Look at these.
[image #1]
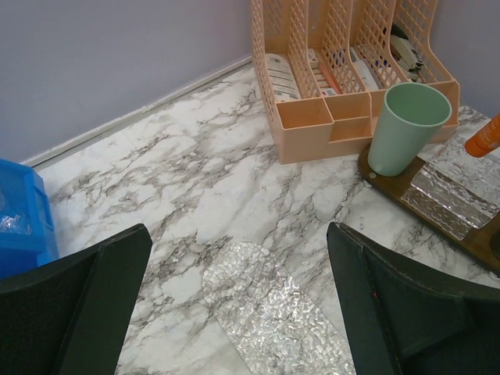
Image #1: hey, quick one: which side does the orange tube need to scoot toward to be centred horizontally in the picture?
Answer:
Left
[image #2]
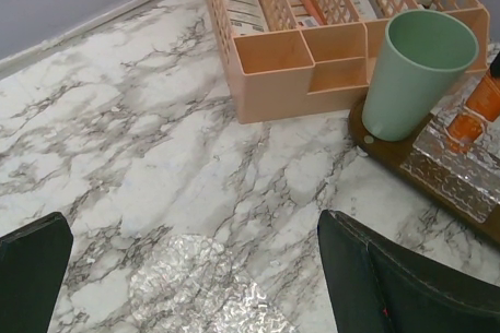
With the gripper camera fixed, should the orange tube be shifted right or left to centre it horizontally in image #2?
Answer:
Left
